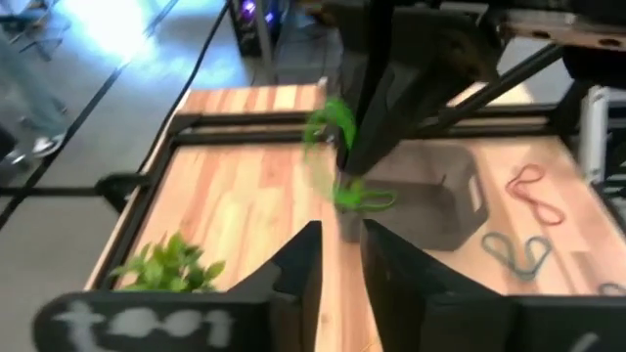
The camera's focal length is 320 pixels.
Query: how far r the fingers from the bin @ (440, 199)
Answer in a sentence.
Result: The bin @ (440, 199) is 44.0 centimeters away.
